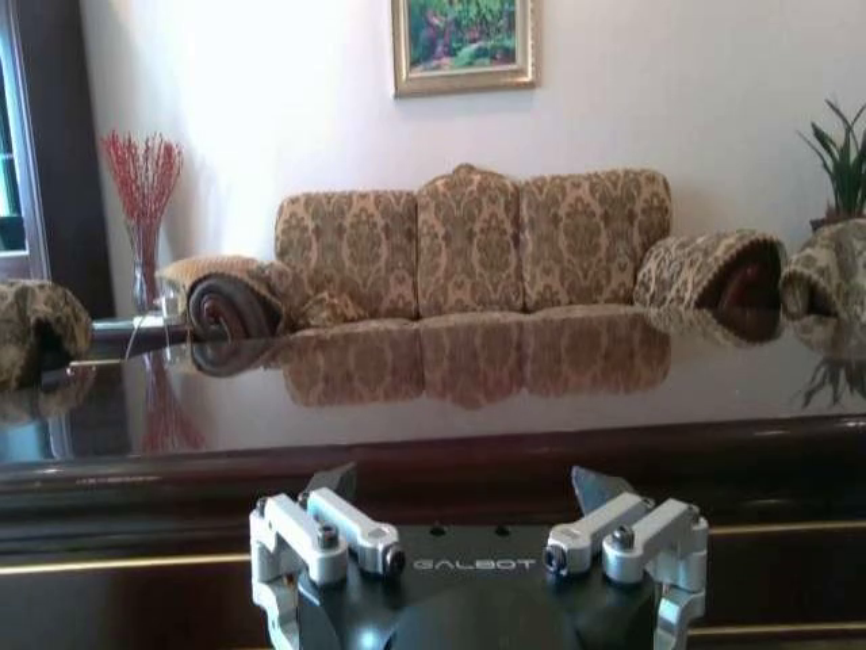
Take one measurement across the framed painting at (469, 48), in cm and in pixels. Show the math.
Real size: about 81.0 cm
Edges: (394, 48), (537, 48)
Apparent size = 537 - 394 = 143 px
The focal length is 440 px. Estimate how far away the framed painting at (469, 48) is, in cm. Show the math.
Distance from the camera = focal length * real size / apparent size = 440 * 81.0 / 143 = 249.2 cm
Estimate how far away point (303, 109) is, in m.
2.574
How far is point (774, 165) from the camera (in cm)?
246.6
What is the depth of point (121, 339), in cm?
187.1
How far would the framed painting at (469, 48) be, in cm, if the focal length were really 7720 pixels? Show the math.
Distance from the camera = focal length * real size / apparent size = 7720 * 81.0 / 143 = 4372.9 cm
